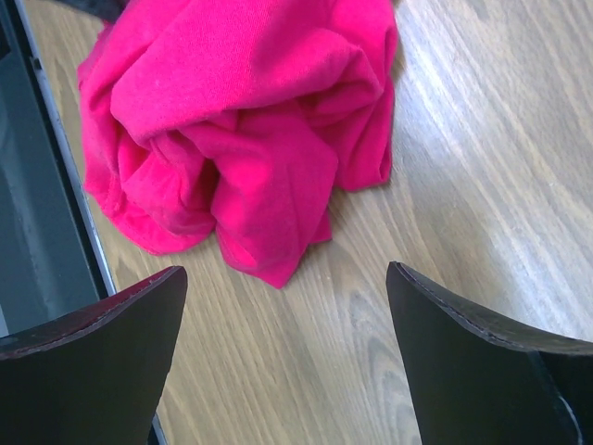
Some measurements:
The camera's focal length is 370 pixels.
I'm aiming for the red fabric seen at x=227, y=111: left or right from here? left
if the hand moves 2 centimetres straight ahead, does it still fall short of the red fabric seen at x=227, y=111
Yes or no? Yes.
